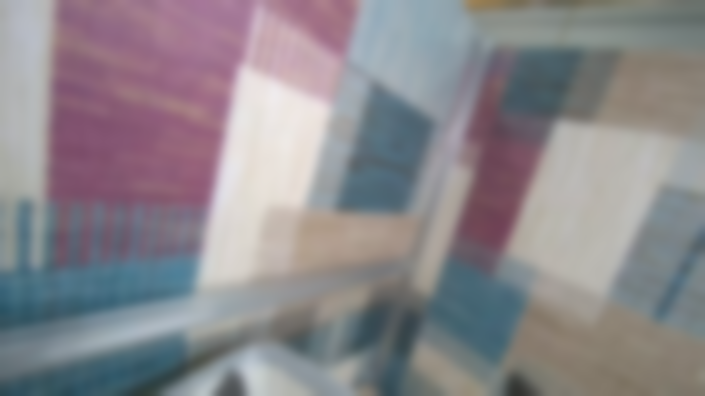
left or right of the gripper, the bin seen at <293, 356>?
Confirmed: left.
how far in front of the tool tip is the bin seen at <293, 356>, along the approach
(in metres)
I'd say 0.240 m.
